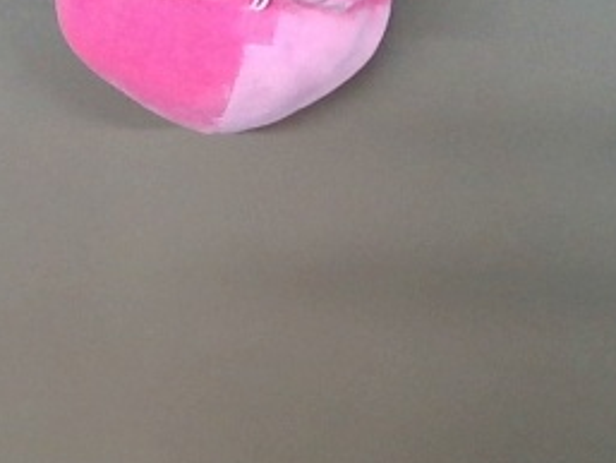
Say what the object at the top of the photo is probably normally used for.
Probably playing or cuddling

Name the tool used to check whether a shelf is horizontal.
A spirit level

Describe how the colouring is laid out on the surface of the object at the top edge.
It is split into a bright pink area on the left and a paler pink area on the right.

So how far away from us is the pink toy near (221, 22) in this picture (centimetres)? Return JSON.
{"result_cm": 44.8}

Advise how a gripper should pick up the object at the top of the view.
Close on its rounded sides gently, since it looks soft and could be squashed.

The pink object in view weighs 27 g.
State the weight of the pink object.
The pink object weighs 27 g.

